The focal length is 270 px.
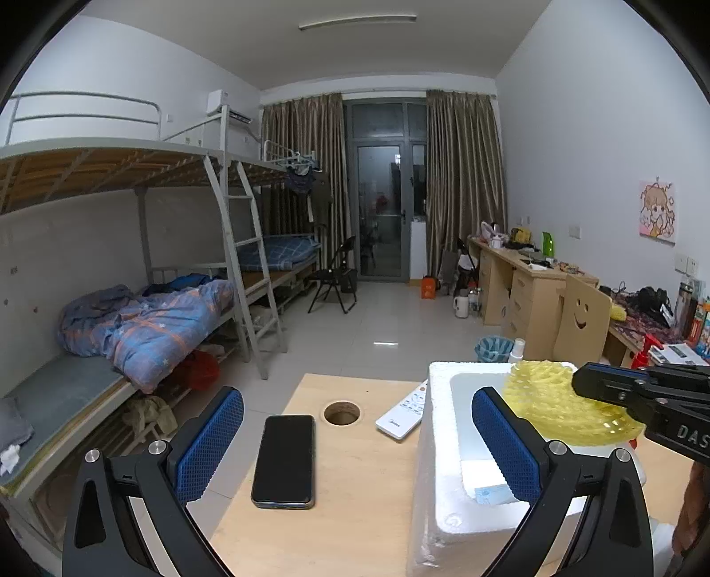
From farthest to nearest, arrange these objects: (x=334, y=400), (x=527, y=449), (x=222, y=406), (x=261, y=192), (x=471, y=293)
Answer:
(x=261, y=192) > (x=471, y=293) > (x=334, y=400) > (x=222, y=406) > (x=527, y=449)

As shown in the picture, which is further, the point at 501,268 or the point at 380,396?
the point at 501,268

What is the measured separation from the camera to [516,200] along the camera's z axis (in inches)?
104.66

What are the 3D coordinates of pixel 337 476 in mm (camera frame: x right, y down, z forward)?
(-25, 214, 302)

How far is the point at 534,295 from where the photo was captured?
139.2cm

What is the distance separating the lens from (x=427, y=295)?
3.164 metres

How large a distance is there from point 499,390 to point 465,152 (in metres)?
3.605

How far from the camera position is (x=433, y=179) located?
10.229 feet

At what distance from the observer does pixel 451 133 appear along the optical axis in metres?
2.834

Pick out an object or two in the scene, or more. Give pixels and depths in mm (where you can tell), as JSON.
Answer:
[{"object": "box", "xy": [439, 400], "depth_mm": 210}, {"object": "black phone", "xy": [284, 457], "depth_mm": 316}, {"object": "net", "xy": [559, 409]}, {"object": "mask", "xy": [488, 493], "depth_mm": 229}, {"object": "white remote", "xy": [402, 415], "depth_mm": 388}]

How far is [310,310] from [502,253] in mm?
1982

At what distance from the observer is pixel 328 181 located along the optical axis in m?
3.279

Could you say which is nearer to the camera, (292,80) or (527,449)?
(527,449)

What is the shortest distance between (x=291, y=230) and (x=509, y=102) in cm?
343.4

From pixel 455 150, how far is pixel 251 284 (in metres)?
2.955

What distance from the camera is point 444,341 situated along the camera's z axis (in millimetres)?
2203

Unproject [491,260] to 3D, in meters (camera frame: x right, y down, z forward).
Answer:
(1.214, -0.431, 2.223)

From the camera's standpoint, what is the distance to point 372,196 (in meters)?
3.513
